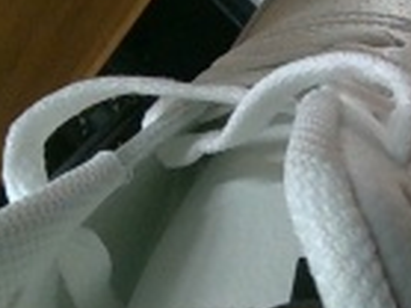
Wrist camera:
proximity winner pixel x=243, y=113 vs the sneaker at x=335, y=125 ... sneaker at x=335, y=125
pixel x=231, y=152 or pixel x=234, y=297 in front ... pixel x=234, y=297
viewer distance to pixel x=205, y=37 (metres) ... 1.589
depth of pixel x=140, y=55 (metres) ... 1.630
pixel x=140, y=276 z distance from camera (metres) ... 0.144
